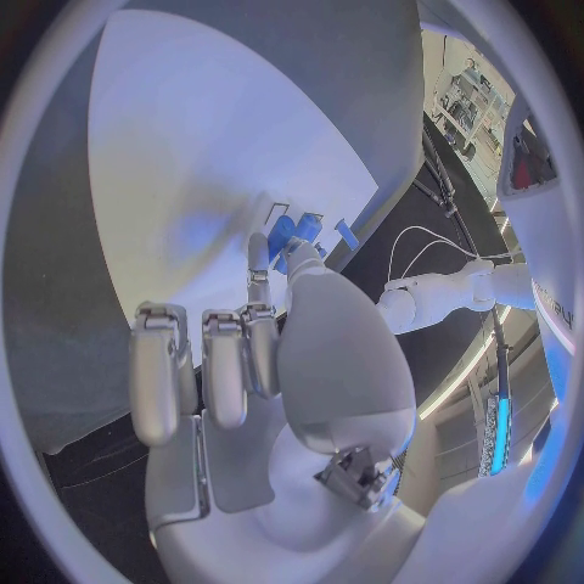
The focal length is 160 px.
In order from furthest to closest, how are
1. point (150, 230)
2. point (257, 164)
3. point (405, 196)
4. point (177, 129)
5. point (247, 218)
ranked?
point (405, 196) → point (247, 218) → point (257, 164) → point (150, 230) → point (177, 129)

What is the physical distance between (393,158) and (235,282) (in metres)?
0.324

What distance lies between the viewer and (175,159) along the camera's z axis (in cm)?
6.0

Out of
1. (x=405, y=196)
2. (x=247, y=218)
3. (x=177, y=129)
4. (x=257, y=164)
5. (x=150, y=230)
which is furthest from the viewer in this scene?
(x=405, y=196)

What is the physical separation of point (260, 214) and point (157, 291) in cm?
10.0

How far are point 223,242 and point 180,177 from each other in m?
0.061

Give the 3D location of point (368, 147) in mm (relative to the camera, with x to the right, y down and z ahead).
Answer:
(101, -143, 159)

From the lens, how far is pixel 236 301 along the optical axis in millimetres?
221

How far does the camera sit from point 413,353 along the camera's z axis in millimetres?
840

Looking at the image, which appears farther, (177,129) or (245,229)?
(245,229)

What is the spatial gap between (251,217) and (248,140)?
54 millimetres

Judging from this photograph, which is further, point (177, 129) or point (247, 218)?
point (247, 218)

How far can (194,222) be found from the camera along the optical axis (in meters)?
0.094

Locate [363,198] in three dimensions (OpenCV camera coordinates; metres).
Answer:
(0.142, -0.138, 0.267)

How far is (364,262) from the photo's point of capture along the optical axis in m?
0.705

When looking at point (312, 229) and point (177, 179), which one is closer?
point (177, 179)

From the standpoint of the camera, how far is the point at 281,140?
3.66 inches

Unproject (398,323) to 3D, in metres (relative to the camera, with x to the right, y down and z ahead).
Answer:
(0.264, 0.058, 0.333)

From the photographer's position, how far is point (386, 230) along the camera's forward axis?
62.3cm

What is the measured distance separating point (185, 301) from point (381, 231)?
748 mm

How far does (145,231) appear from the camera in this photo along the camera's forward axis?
0.237ft

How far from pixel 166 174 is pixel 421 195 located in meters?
0.817

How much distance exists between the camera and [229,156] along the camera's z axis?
7.9cm
